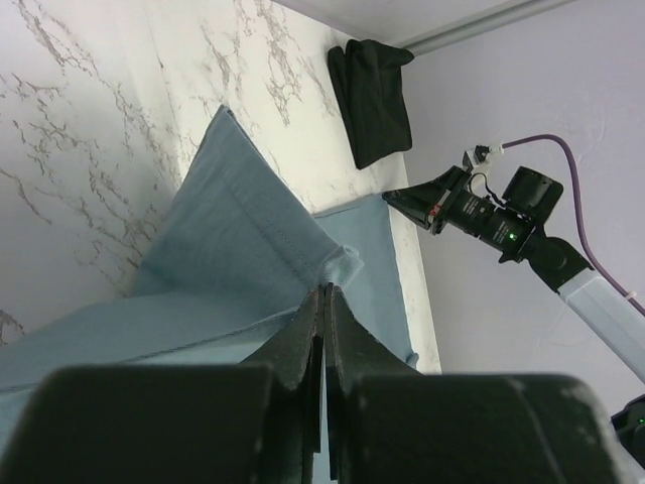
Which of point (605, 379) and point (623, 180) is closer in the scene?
point (623, 180)

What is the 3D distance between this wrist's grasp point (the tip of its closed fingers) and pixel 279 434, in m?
0.106

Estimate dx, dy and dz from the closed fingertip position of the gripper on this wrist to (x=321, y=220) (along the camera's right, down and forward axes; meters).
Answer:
(-0.006, -0.046, 0.322)

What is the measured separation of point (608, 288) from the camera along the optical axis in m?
0.497

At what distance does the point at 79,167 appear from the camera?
240 millimetres

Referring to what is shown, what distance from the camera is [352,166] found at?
0.560 meters

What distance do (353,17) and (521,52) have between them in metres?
0.315

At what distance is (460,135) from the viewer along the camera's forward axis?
75.3 centimetres

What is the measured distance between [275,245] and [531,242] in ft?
1.474

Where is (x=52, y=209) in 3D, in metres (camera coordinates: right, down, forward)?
(-0.158, -0.020, 0.225)

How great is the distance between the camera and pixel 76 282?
0.232 metres

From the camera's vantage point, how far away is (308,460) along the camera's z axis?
6.7 cm

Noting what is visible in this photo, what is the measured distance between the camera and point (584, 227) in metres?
0.694

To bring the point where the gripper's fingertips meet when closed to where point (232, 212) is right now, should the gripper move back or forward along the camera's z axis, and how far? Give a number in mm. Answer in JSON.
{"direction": "forward", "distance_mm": 60}

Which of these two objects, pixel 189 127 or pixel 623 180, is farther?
pixel 623 180

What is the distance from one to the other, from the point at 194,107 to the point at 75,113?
0.099 metres

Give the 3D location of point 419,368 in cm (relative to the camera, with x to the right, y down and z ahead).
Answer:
(16.7, 22.7, 71.9)

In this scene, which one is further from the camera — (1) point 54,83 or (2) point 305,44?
(2) point 305,44

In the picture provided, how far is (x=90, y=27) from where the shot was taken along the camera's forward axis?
0.254 metres

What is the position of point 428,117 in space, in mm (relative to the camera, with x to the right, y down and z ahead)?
(197, -247, 770)

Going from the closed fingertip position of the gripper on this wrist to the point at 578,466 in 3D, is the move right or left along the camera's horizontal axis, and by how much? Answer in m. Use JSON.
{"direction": "right", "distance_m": 0.020}

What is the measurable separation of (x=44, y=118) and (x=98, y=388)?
0.838 ft

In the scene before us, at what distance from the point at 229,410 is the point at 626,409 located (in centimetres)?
67.7

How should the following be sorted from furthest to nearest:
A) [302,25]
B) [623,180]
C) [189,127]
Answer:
[623,180], [302,25], [189,127]

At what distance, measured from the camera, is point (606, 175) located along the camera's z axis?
0.660m

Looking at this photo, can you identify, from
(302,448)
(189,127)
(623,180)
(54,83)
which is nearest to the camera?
(302,448)

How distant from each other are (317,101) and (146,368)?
50.0cm
